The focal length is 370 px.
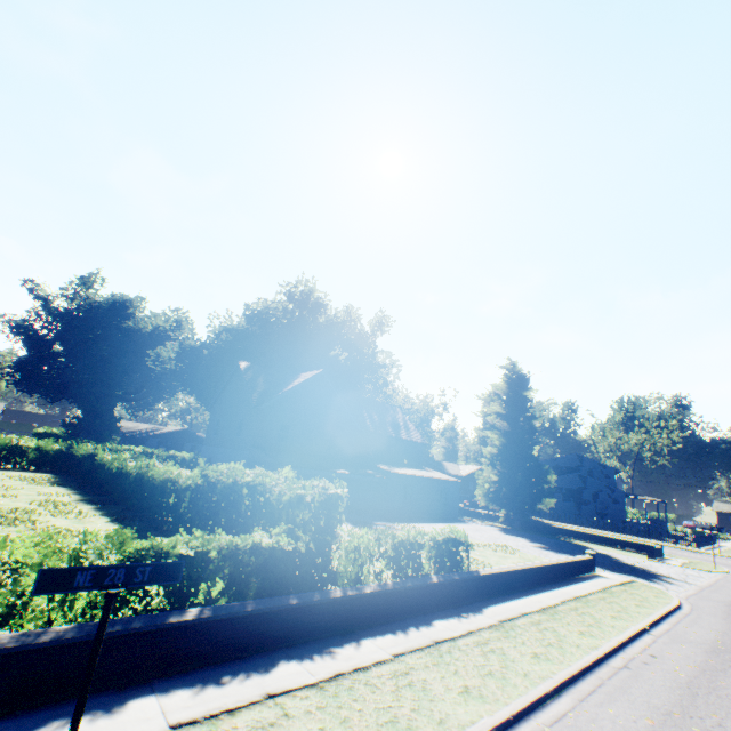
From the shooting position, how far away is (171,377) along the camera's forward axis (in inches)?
1922

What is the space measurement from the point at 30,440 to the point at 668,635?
1565 inches

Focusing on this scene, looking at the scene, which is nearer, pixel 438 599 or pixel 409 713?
pixel 409 713

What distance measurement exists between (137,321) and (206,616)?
64.3 metres

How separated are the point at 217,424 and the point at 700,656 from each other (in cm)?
3339

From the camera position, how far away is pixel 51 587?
2.62 m

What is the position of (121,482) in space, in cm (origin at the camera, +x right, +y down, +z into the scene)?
(-1317, 632, 1973)

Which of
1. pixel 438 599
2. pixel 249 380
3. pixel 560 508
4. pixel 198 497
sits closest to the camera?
pixel 438 599

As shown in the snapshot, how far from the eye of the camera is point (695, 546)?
1432 inches

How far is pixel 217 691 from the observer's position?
530 cm

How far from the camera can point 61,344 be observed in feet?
189

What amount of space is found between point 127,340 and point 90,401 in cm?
1210

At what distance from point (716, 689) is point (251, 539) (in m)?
10.2

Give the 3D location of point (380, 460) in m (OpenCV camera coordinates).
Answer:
(1.47, 9.12, 34.94)

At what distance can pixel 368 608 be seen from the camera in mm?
8367

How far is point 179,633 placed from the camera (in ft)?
19.1

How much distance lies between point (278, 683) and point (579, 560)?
16.0 meters

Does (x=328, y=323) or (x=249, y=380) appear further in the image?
(x=328, y=323)

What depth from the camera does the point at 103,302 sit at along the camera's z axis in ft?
195

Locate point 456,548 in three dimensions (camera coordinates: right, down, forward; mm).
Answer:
(2925, 5905, 11773)

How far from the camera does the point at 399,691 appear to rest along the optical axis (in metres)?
5.88

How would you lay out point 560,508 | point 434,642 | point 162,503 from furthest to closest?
point 560,508 > point 162,503 > point 434,642

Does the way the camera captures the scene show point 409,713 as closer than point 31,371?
Yes
